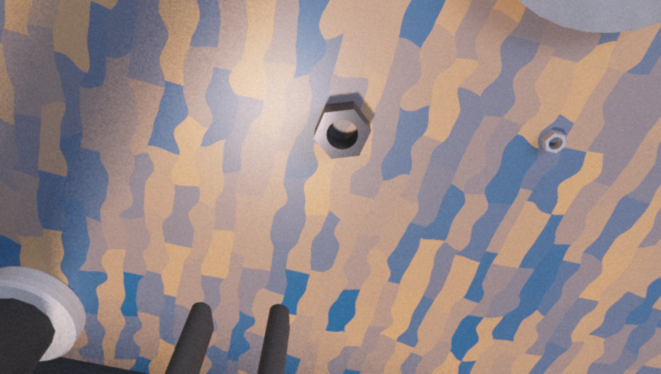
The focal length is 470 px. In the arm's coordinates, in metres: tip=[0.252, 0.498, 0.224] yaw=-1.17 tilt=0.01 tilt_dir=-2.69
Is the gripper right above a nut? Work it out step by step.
Nut: pixel (345, 144)
Spot straight below the gripper: (298, 99)
Offset right in the picture ≈ 0.032 m
Offset up in the picture ≈ -0.028 m
Picture right, in the arm's axes = (cos(yaw), sin(yaw)) = (cos(-1.17), sin(-1.17)) = (0.390, -0.921)
Picture up, in the arm's axes = (-sin(yaw), cos(yaw)) = (0.921, 0.390)
Move = offset right * picture right + offset up * picture up = 0.032 * (0.390, -0.921) + (-0.028) * (0.921, 0.390) = (-0.013, -0.040) m
New position = tip + move = (0.252, 0.498) + (-0.013, -0.040) = (0.239, 0.458) m
Length of the move = sqrt((-0.013)^2 + (-0.040)^2) = 0.042 m
Lined up (within 0.02 m)? 0.042 >= 0.02, so no
